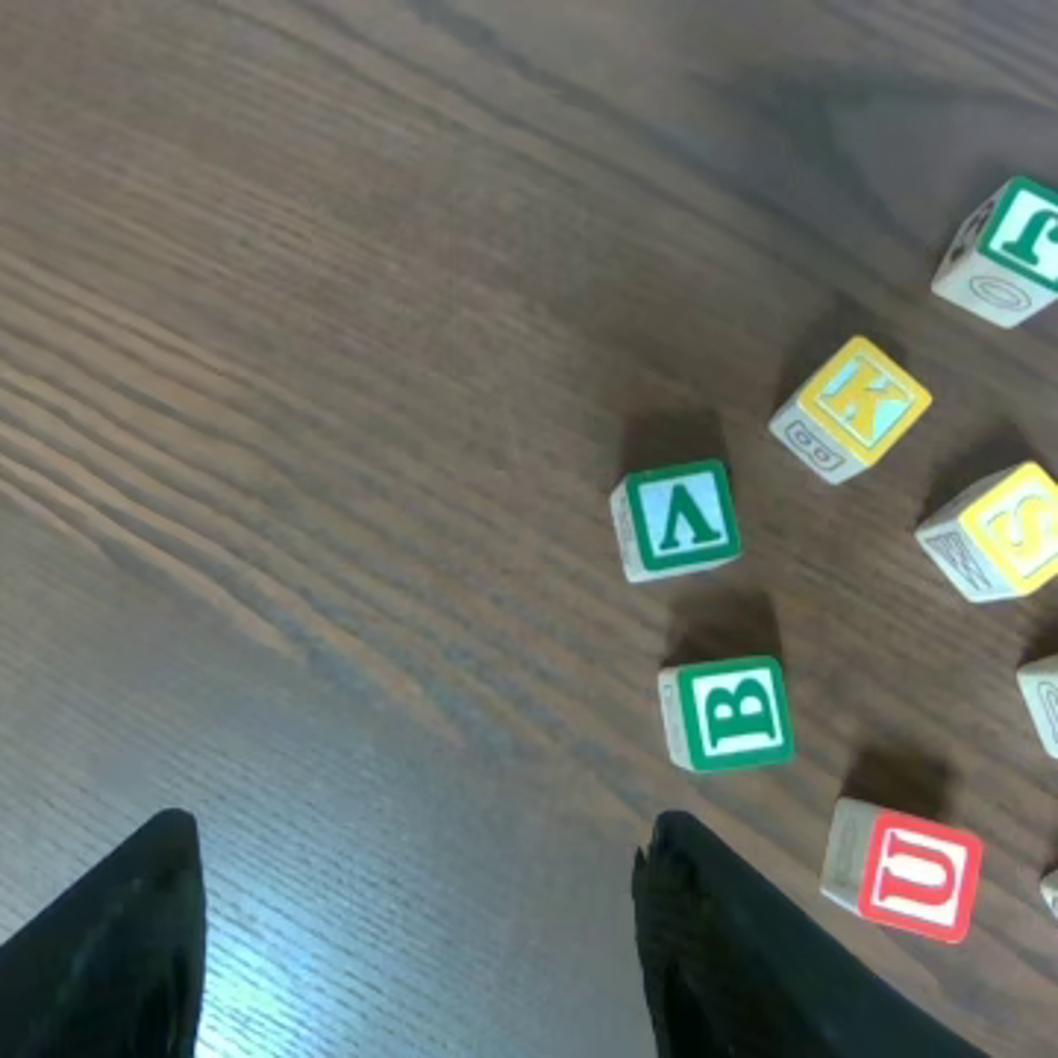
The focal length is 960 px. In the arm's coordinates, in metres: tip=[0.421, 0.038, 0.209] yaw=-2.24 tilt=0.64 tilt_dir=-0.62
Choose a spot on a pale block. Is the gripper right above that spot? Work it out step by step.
Pale block: at (671, 504)
Spot straight below the gripper: (431, 755)
Offset right in the image ≈ 0.071 m
Offset up in the image ≈ 0.075 m
Image right, in the arm's axes = (cos(yaw), sin(yaw)) = (cos(-2.24), sin(-2.24)) = (-0.620, -0.784)
Image up, in the arm's axes = (-sin(yaw), cos(yaw)) = (0.784, -0.620)
Move = offset right × image right + offset up × image up = 0.071 × (-0.620, -0.784) + 0.075 × (0.784, -0.620) = (0.015, -0.102) m
New position = tip + move = (0.421, 0.038) + (0.015, -0.102) = (0.436, -0.064) m
Length of the move = √(0.015² + (-0.102)²) = 0.103 m
Lined up (within 0.02 m)? 0.103 ≥ 0.02, so no
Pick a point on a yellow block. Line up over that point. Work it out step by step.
Yellow block: at (1024, 518)
Spot straight below the gripper: (431, 755)
Offset right in the image ≈ 0.174 m
Offset up in the image ≈ 0.072 m
Image right, in the arm's axes = (cos(yaw), sin(yaw)) = (cos(-2.24), sin(-2.24)) = (-0.620, -0.784)
Image up, in the arm's axes = (-sin(yaw), cos(yaw)) = (0.784, -0.620)
Move = offset right × image right + offset up × image up = 0.174 × (-0.620, -0.784) + 0.072 × (0.784, -0.620) = (-0.051, -0.181) m
New position = tip + move = (0.421, 0.038) + (-0.051, -0.181) = (0.370, -0.143) m
Length of the move = √((-0.051)² + (-0.181)²) = 0.188 m
Lined up before the move (within 0.02 m)? 0.188 ≥ 0.02, so no
